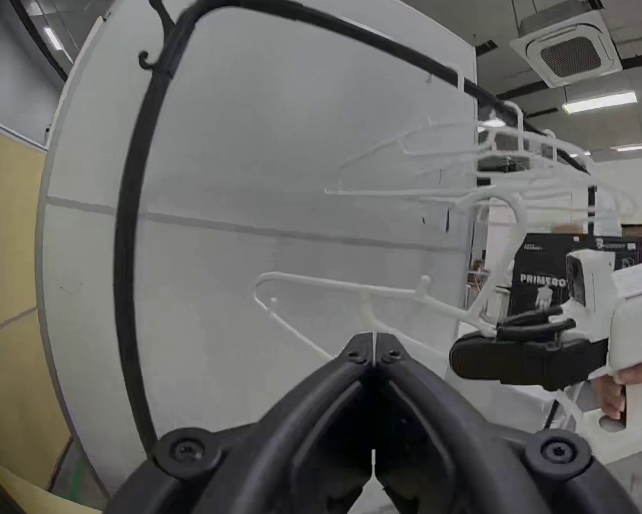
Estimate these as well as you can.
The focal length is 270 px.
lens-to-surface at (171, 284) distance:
51.4 cm
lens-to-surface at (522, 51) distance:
170.6 cm
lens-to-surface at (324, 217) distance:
61.2 cm
